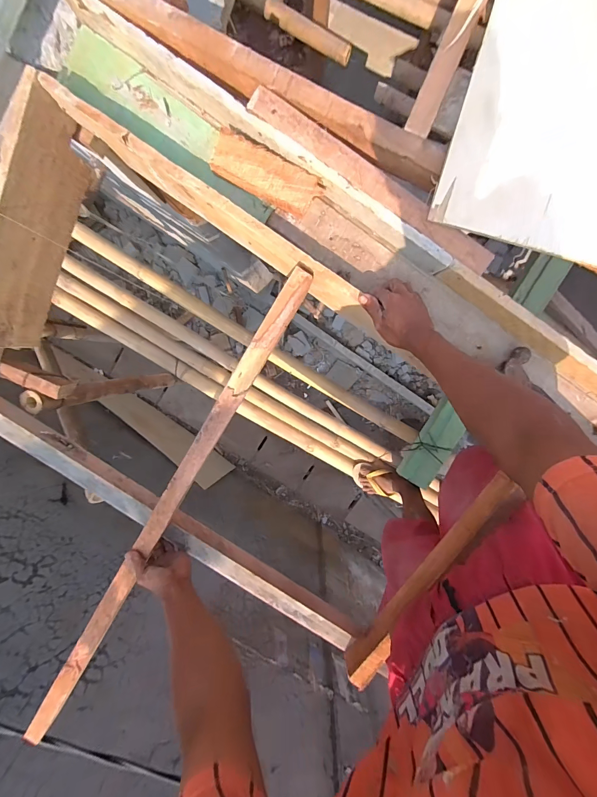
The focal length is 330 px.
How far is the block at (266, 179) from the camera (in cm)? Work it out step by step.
Endpoints: (213, 146), (312, 202)
True span ~ 18.7 cm
Span in the image = sqrt((312 - 213)**2 + (202 - 146)**2) = 114 px
Distance = focal length * true span / span in the image = 330 * 18.7 / 114 = 54.1 cm
